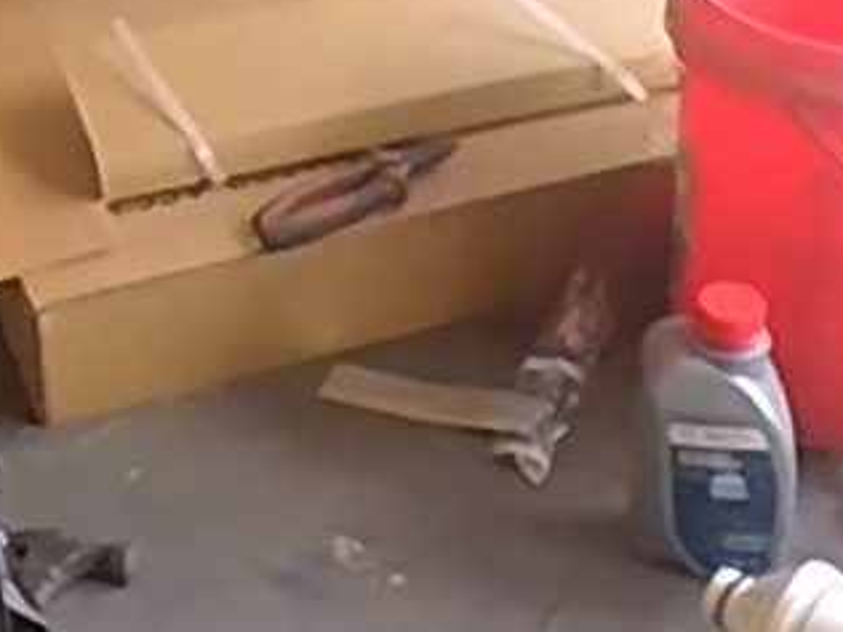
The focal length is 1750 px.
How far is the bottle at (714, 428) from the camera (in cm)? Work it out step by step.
Opposite edges: (712, 282), (710, 576)
Real size: about 18.1 cm
Apparent size = sqrt((712 - 710)^2 + (576 - 282)^2) = 294 px
Distance = focal length * real size / apparent size = 1750 * 18.1 / 294 = 107.7 cm
